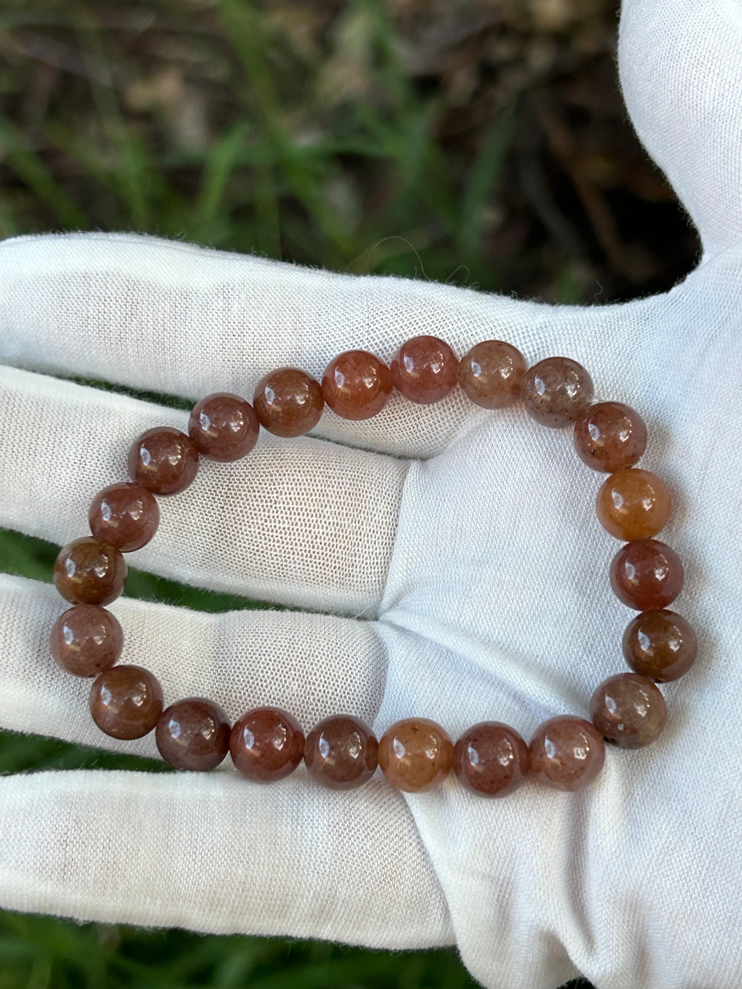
approx. length of the beaded bracelet: 7.5 cm
depth of the orange bead near (416,755): 17.6 cm
distance camera to the beaded bracelet: 17.7 cm
